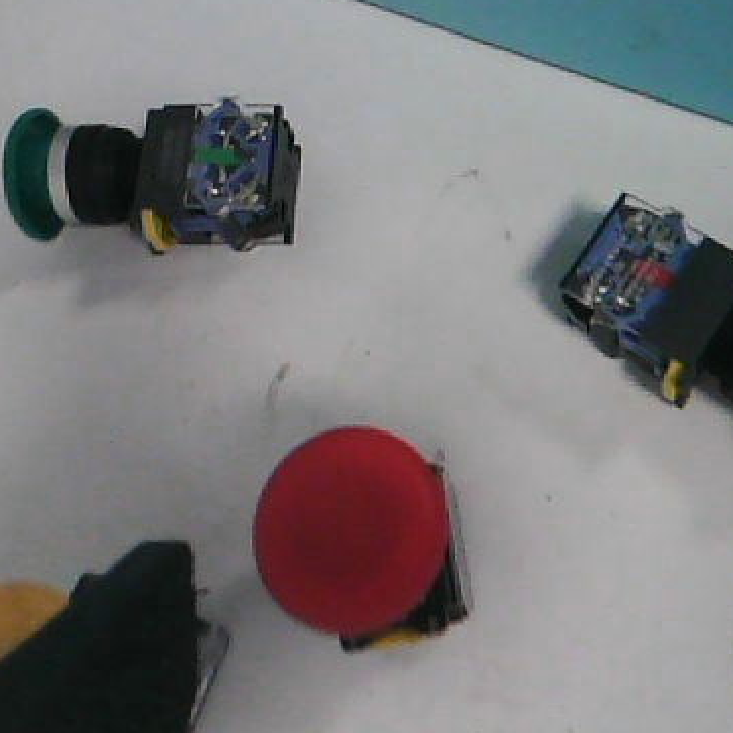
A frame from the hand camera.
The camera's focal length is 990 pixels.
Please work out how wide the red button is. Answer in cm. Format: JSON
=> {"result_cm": 3.9}
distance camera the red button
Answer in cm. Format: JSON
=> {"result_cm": 20.2}
